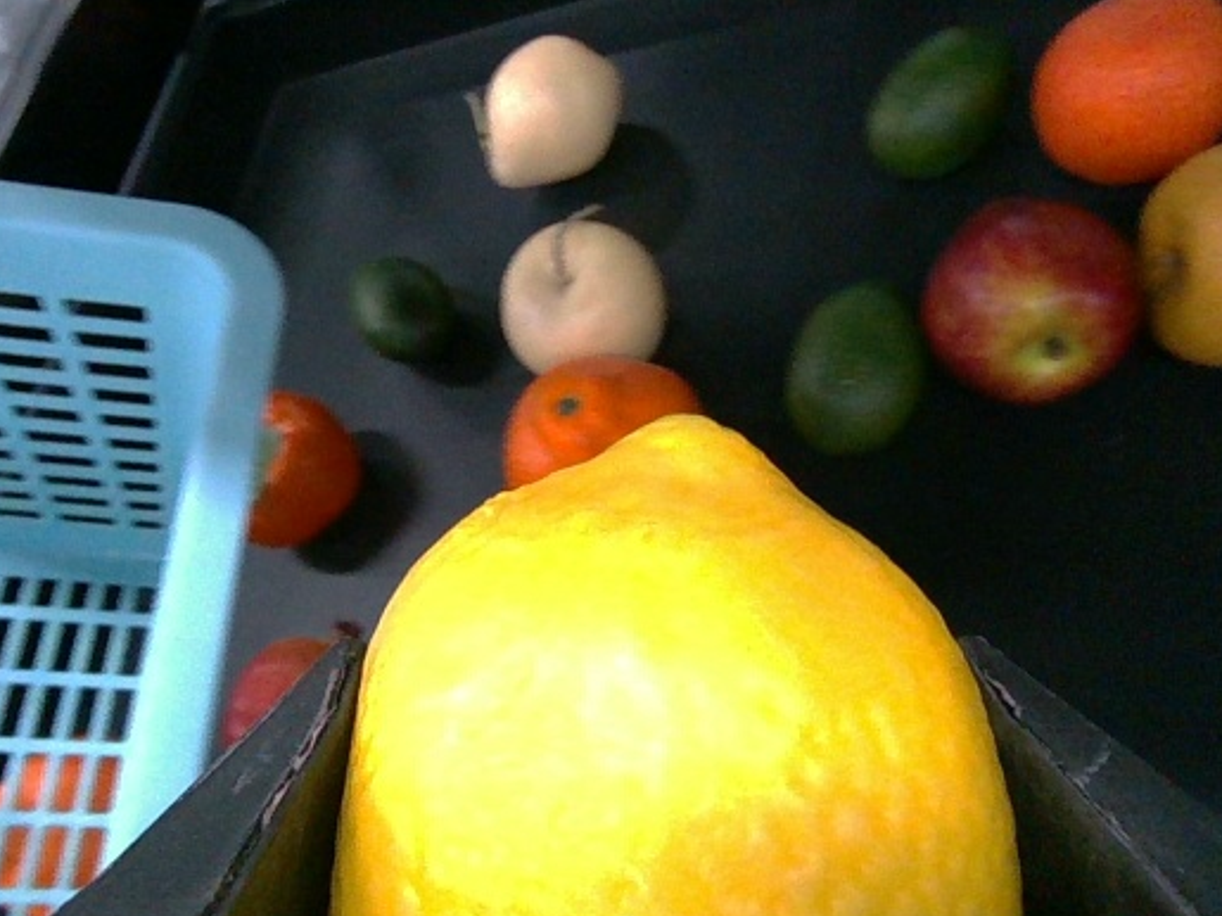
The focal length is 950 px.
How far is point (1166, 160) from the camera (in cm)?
38.7
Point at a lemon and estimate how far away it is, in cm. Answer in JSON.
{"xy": [686, 741], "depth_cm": 6.7}
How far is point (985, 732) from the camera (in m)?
0.08
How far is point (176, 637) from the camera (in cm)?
22.8
